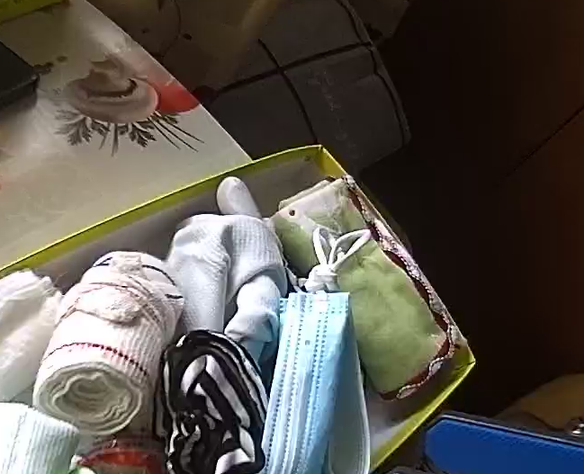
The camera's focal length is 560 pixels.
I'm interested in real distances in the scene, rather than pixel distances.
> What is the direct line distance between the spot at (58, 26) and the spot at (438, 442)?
0.35 m
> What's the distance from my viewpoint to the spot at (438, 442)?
0.16 m
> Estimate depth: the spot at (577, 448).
0.14 m
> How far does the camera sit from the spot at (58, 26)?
0.35 m
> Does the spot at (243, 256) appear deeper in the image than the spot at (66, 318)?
yes
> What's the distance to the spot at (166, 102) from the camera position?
0.34 m
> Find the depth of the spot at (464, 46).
0.86 m
